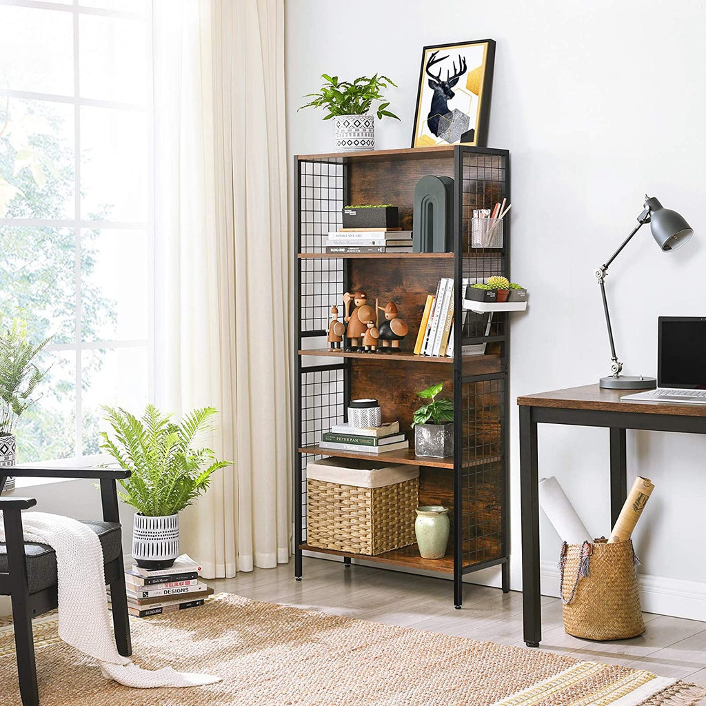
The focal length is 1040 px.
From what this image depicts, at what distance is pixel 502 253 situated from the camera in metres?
4.00

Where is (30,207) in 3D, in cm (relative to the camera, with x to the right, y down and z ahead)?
(-124, -56, 400)

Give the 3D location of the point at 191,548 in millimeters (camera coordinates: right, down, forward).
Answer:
(-664, 803, 4277)

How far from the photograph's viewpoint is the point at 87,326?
419cm

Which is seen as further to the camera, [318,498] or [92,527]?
[318,498]

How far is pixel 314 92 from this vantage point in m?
4.55

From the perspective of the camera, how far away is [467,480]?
3.98 metres

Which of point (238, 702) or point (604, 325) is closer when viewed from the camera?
point (238, 702)

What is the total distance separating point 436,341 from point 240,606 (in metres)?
1.21

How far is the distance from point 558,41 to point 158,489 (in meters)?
2.22

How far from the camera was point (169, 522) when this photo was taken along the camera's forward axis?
3.81 meters

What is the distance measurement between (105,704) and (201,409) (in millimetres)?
1562

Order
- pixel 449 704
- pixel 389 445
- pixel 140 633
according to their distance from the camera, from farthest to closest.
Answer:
pixel 389 445
pixel 140 633
pixel 449 704

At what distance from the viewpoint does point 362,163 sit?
14.4 ft

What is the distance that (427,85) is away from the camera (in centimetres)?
412

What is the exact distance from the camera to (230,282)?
4.30m

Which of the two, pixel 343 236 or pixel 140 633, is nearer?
pixel 140 633

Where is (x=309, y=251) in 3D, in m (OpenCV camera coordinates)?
(-0.19, -0.45, 4.57)

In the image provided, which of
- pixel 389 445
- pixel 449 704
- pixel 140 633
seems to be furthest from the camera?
pixel 389 445

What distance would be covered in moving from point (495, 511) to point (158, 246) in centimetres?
176

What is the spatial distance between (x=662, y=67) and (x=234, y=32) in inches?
69.0

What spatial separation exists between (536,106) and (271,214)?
121cm

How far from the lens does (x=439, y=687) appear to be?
9.66 ft
